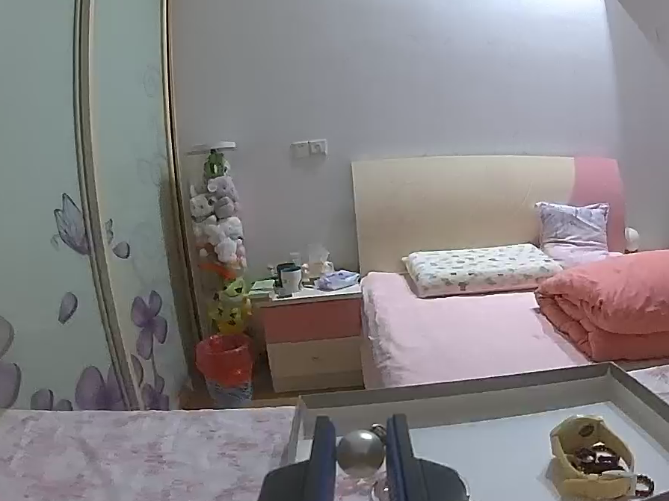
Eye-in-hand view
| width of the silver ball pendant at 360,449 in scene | 1.3 centimetres |
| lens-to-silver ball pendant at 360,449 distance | 12.0 centimetres |
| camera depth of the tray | 39.8 centimetres |
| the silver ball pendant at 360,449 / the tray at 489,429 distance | 30.8 centimetres |
